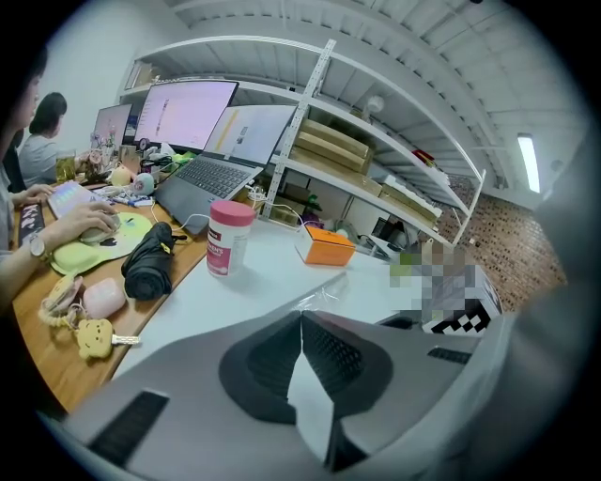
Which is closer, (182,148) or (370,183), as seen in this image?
(182,148)

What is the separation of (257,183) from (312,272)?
846mm

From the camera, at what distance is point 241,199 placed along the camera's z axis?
647mm

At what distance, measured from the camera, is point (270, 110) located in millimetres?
394

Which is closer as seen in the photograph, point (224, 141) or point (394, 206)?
point (224, 141)

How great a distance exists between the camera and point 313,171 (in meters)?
0.863

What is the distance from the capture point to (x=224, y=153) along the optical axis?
43.5cm

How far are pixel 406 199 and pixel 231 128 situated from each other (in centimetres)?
135.0

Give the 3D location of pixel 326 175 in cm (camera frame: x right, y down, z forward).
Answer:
(16.1, -40.9, 88.0)

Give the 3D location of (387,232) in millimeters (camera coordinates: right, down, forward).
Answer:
(1156, -63, 1743)

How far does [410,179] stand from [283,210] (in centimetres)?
156.7

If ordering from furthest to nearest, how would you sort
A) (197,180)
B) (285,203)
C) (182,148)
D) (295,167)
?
1. (285,203)
2. (295,167)
3. (182,148)
4. (197,180)

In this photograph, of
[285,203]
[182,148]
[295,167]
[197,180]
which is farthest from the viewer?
[285,203]

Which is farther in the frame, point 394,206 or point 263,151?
point 394,206

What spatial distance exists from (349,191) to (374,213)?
1262 mm

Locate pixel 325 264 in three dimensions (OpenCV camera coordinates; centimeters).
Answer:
(6.6, 7.7, 39.0)

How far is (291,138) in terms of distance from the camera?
0.778 m

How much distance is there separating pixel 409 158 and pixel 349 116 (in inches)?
22.77

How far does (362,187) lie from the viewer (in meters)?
0.988

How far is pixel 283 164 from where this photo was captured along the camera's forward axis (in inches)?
32.75

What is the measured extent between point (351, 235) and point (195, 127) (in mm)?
1363

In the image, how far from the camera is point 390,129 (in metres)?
1.312

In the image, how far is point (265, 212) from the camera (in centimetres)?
94.2
